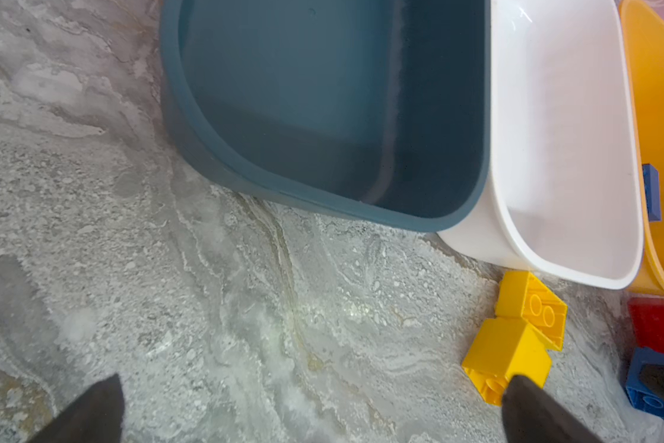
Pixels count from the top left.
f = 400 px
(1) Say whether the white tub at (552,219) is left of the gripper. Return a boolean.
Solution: False
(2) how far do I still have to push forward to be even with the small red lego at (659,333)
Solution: Around 19.7 cm to go.
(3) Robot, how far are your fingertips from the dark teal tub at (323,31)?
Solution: It measures 19.8 cm.
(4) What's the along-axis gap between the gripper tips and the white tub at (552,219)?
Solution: The white tub at (552,219): 20.6 cm.
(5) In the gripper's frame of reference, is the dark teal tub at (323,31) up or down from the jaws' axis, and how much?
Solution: Go 4.8 cm up.
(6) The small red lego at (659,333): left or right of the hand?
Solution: It's right for the small red lego at (659,333).
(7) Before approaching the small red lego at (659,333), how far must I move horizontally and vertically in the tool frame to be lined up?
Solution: Shift 31.9 cm right and 20.0 cm down.
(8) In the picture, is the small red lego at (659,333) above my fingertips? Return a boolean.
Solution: True.
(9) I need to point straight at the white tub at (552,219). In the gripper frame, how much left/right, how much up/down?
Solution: Shift 19.6 cm right and 9.0 cm down.
